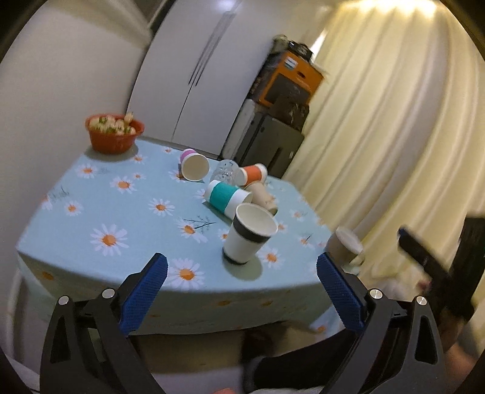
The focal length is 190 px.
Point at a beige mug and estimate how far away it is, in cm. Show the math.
Location: (261, 197)
Endpoints: (250, 183), (273, 215)
Span in pixels = √((273 − 250)² + (215 − 183)²) = 39 px
Actual span ≈ 9.9 cm
Distance = focal length × actual span / span in pixels = 190 × 9.9 / 39 = 48.2 cm
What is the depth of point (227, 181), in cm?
47.1
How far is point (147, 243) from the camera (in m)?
0.265
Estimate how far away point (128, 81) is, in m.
1.056
